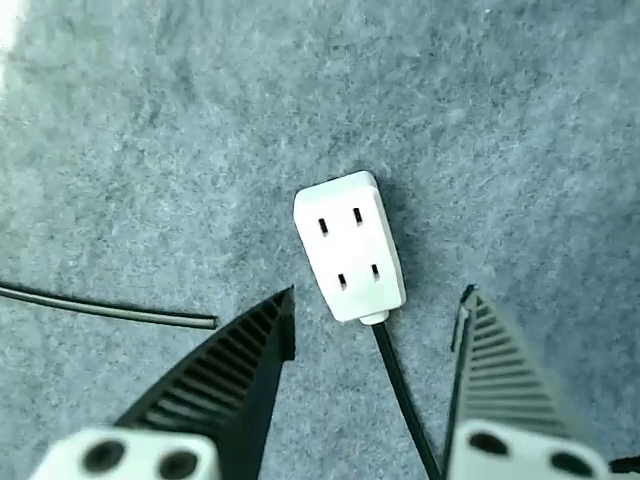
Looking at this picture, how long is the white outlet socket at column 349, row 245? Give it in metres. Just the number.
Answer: 0.057
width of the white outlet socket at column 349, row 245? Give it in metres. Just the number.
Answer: 0.029
